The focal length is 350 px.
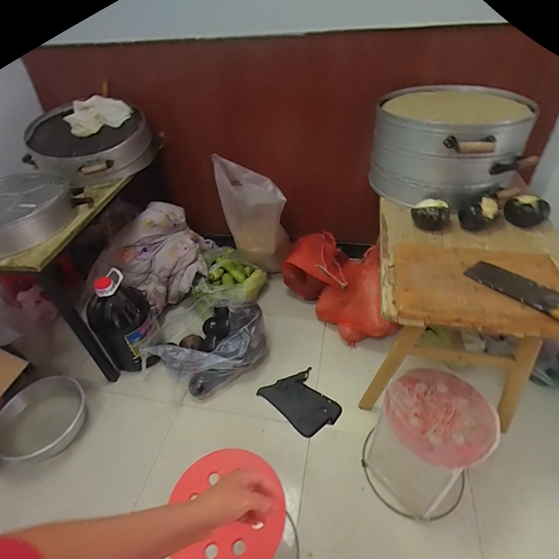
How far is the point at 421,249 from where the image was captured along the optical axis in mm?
1127

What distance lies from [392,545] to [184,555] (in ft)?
2.324

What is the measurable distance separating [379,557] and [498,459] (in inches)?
22.05

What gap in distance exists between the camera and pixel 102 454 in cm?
145.5

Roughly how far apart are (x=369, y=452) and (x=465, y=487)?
1.160 feet

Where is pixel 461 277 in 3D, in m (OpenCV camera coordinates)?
(0.529, -0.005, 1.008)

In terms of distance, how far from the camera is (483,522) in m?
1.169

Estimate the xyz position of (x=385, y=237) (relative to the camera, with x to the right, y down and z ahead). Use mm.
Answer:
(370, -145, 1206)

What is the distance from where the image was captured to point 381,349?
166.2 cm

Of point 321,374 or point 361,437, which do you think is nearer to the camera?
point 361,437

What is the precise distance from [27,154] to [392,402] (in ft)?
6.316

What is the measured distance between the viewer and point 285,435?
144.0 cm

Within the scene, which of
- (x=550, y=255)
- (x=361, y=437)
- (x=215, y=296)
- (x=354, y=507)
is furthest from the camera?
(x=215, y=296)

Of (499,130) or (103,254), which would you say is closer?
(499,130)

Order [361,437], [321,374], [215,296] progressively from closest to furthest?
[361,437] < [321,374] < [215,296]

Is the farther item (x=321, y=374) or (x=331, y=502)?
(x=321, y=374)

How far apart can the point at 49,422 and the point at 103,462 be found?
0.323 meters

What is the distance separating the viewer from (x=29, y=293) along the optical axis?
77.30 inches

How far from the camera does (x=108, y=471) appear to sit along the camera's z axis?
4.659 ft

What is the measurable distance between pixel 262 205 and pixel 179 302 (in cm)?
68.0

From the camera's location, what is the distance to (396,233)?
3.972 ft

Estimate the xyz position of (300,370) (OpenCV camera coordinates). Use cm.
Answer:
(10.0, 42.4, 162.4)

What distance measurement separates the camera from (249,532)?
2.792 feet
